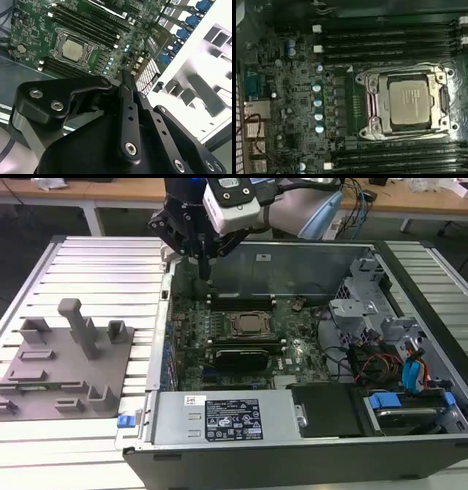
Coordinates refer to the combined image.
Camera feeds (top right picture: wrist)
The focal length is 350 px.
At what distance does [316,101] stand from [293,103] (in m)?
0.025

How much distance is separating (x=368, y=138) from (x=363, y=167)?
0.098 ft

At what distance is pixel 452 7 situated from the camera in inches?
14.68

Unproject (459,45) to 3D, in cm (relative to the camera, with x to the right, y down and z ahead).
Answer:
(10.7, -4.1, 36.5)

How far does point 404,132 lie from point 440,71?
74mm

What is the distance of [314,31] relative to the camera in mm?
346

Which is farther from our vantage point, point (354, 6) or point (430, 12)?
point (430, 12)

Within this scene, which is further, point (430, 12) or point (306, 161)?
point (430, 12)

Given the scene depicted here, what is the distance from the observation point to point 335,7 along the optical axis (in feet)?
1.125

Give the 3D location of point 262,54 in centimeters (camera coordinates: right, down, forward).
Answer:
(-9.2, -3.3, 35.6)

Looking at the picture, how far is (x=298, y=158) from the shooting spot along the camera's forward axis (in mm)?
346

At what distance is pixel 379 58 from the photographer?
366 mm

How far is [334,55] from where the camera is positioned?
0.361 metres

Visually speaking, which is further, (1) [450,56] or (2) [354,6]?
(1) [450,56]

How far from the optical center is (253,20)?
27.6 cm

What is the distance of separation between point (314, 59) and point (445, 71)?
135 mm

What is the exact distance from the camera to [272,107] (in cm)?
34.8

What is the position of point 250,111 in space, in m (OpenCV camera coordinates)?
(-0.095, 0.023, 0.318)

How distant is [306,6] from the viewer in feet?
1.075

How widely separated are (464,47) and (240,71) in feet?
0.739

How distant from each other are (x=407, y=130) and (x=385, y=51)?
0.274 feet
